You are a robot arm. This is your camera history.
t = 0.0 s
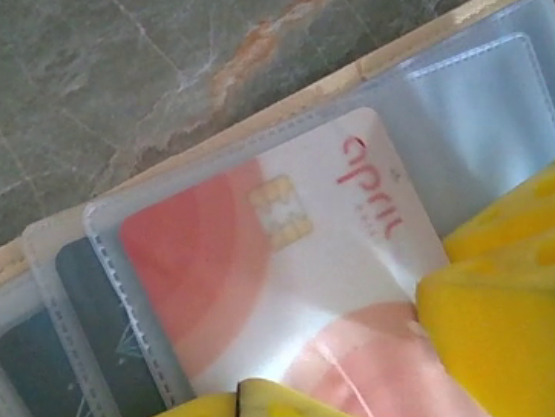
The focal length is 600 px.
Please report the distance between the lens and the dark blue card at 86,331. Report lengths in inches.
3.6
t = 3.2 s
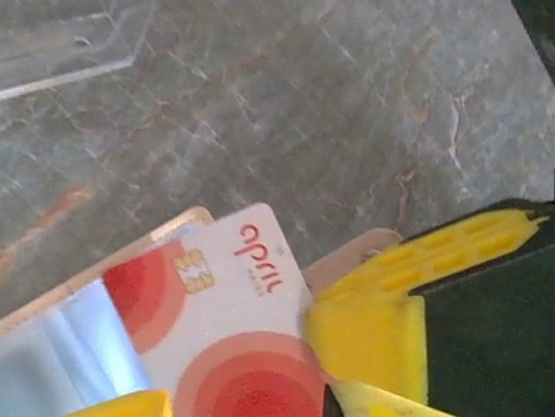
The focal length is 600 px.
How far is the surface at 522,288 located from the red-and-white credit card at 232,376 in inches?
3.1
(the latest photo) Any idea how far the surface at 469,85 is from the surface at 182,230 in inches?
8.6
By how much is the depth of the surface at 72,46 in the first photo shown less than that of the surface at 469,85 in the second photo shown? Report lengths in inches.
9.9
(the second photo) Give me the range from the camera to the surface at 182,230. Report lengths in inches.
8.3
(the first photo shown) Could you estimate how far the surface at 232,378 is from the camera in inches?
3.9
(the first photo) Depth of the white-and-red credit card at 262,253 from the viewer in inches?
4.0
